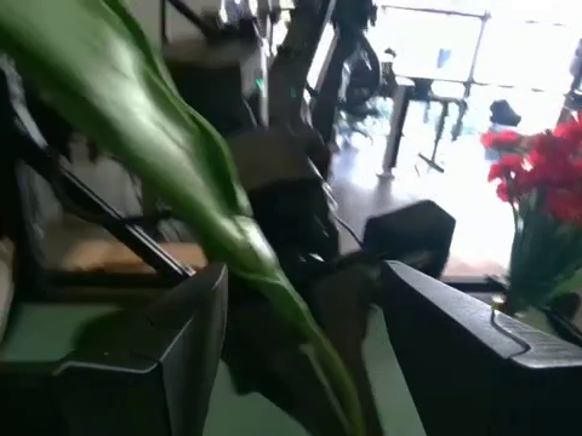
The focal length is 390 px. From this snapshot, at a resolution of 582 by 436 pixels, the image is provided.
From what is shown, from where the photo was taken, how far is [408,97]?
3.94 m

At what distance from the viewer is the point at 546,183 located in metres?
0.34

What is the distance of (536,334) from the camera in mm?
68

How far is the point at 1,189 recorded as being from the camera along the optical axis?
1.433 ft

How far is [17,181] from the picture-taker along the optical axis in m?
0.44

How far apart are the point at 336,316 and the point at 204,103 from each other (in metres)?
0.12

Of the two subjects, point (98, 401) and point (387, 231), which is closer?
point (98, 401)

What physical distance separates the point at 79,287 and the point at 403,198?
3.18 meters

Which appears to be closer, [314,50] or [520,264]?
[314,50]

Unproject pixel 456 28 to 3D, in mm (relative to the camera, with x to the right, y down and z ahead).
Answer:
(1709, -1963, 4085)

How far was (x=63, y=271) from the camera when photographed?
0.55 meters

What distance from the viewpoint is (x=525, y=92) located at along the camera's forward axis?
4136 millimetres

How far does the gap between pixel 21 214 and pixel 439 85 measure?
4483mm

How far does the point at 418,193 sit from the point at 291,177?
365.5 centimetres

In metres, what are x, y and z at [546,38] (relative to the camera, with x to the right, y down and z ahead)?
(2.502, -1.766, 3.896)

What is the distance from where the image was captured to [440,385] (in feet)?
0.26

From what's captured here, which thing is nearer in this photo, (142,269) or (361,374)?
(361,374)
